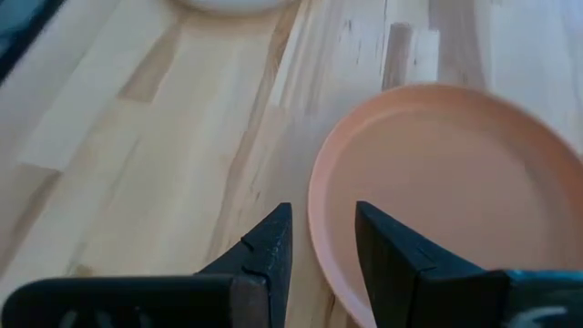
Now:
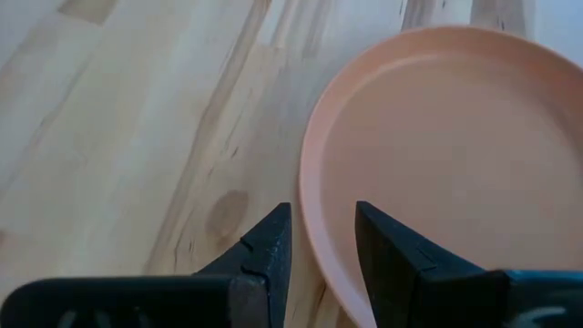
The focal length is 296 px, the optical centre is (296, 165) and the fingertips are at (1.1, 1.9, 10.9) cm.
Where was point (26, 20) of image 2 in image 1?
[95, 107]
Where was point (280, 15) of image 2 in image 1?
[285, 81]
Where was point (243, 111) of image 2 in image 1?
[262, 162]
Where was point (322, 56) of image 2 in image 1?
[320, 113]
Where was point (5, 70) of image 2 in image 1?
[83, 147]
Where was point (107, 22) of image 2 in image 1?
[155, 99]
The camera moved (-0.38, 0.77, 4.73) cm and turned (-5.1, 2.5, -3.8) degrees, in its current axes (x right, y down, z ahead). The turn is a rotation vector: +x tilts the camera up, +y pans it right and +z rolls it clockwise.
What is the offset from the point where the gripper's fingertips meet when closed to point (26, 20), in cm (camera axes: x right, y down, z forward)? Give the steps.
Match in image 1: (95, 107)
Lens distortion: small
With the camera's turn undone = (95, 107) rotated by (5.1, -2.5, 3.8) degrees = (76, 62)
Shift in x = 76 - 26 = 50 px
Pixels from centre = 76 - 296 = -220 px
Depth = (focal length * move right - pixels from centre * move ahead) / shift = (296 * (-0.38) - (-220) * 4.73) / 50 = (-112.48 - (-1040.6)) / 50 = 928.12 / 50 = 18.6 cm
Right of the camera ~ -17.1 cm
Down from the camera ~ -9.2 cm
From the fingertips = (right, down, depth) - fingertips = (-17.1, -9.2, 18.6) - (1.1, 1.9, 10.9) = (-18.2, -11.1, 7.7) cm
Would closing now pinch that exact spot? no
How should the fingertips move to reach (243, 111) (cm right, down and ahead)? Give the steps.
Match in image 1: (262, 162)
Lens distortion: small
With the camera's turn undone = (262, 162) rotated by (5.1, -2.5, 3.8) degrees = (250, 133)
Shift in y = 133 - 111 = 22 px
Pixels from centre = 133 - 165 = -32 px
Depth = (focal length * move down - pixels from centre * move ahead) / shift = (296 * 0.77 - (-32) * 4.73) / 22 = (227.92 - (-151.36)) / 22 = 379.28 / 22 = 17.2 cm
Right of the camera = (x - centre x) * depth / focal length = (243 - 296) * 17.2 / 296 = -3.1 cm
Down from the camera = (y - centre y) * depth / focal length = (111 - 165) * 17.2 / 296 = -3.1 cm
From the fingertips = (right, down, depth) - fingertips = (-3.1, -3.1, 17.2) - (1.1, 1.9, 10.9) = (-4.2, -5.0, 6.3) cm
Would closing now pinch that exact spot? no
